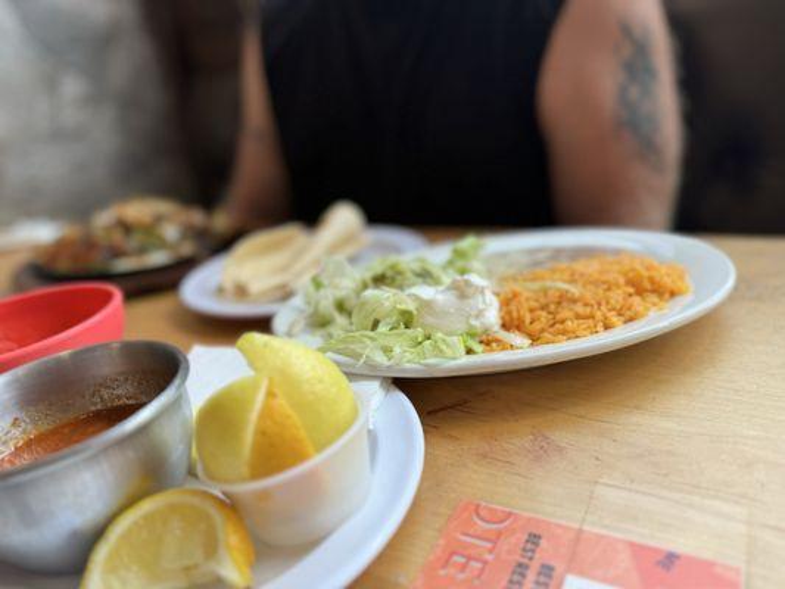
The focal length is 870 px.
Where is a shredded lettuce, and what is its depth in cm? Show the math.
Location: (388, 308)
Edges: (307, 318), (483, 273)
Apparent size = √((483 - 307)² + (318 - 273)²) = 182 px
Actual size ≈ 10.3 cm
Depth = focal length · actual size / apparent size = 870 · 10.3 / 182 = 49.2 cm
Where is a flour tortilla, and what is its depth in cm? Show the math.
Location: (262, 262)
Edges: (226, 295), (304, 226)
Apparent size = √((304 - 226)² + (295 - 226)²) = 104 px
Actual size ≈ 7.7 cm
Depth = focal length · actual size / apparent size = 870 · 7.7 / 104 = 64.4 cm
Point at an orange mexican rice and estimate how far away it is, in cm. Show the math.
Location: (585, 296)
Edges: (501, 314), (685, 276)
Apparent size = √((685 - 501)² + (314 - 276)²) = 188 px
Actual size ≈ 10.3 cm
Depth = focal length · actual size / apparent size = 870 · 10.3 / 188 = 47.7 cm
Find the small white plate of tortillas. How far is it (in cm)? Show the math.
Location: (286, 262)
Edges: (180, 298), (419, 233)
Apparent size = √((419 - 180)² + (298 - 233)²) = 248 px
Actual size ≈ 18.5 cm
Depth = focal length · actual size / apparent size = 870 · 18.5 / 248 = 64.9 cm
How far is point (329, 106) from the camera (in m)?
0.897
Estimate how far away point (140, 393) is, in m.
0.403
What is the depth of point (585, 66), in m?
0.703
